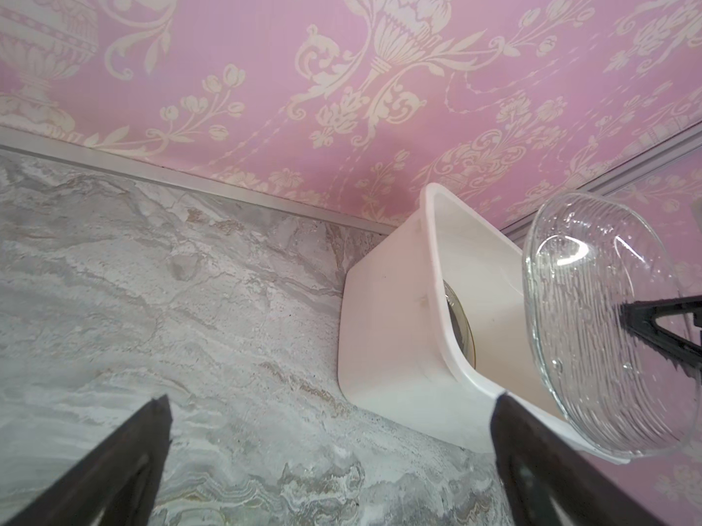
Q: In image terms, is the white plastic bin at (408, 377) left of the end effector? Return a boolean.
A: false
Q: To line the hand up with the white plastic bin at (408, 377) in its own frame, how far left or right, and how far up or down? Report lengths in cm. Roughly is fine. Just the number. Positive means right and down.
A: 7, 17
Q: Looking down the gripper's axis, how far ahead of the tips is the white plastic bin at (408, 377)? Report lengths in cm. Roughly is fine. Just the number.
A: 16
